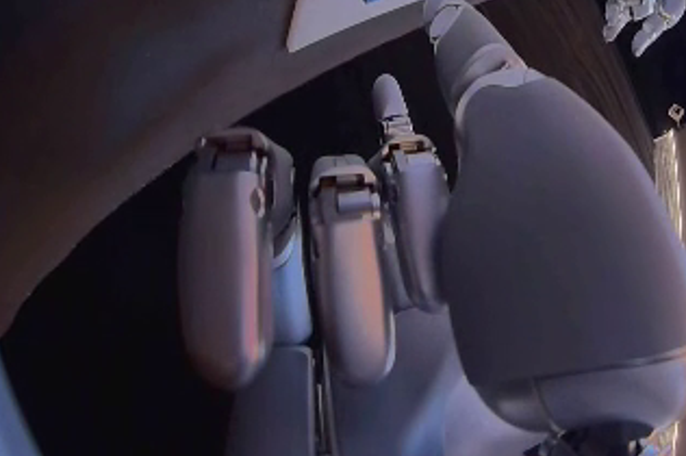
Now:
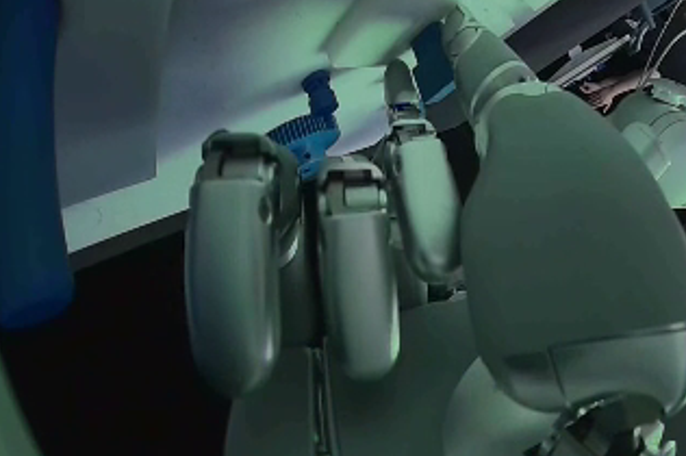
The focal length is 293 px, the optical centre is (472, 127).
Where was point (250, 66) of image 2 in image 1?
out of view
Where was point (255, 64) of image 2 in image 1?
out of view
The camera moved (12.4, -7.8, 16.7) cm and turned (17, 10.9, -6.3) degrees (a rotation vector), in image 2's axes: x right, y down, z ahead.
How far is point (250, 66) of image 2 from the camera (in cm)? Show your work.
Same point in image 1: out of view, so can't triangulate
Depth by eye ≈ 8.9 cm
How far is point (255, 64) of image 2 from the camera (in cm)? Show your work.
Same point in image 1: out of view, so can't triangulate
Depth by eye ≈ 8.9 cm
